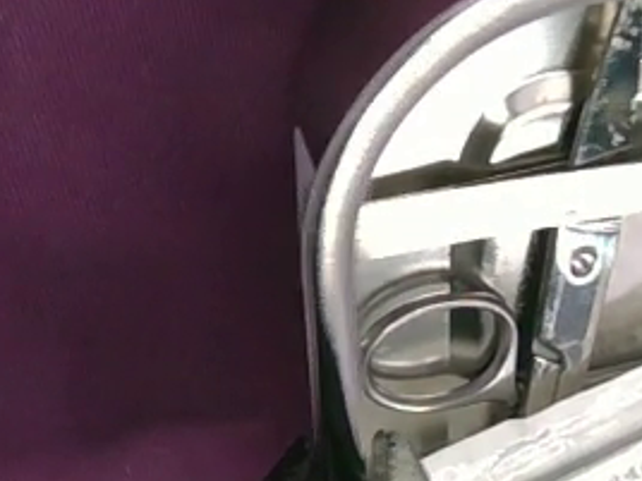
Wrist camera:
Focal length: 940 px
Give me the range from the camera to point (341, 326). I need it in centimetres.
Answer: 11.4 centimetres
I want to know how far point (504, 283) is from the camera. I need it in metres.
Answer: 0.145 metres
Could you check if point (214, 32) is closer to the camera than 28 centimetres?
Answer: Yes
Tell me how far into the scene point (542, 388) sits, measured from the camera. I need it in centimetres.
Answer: 15.3 centimetres
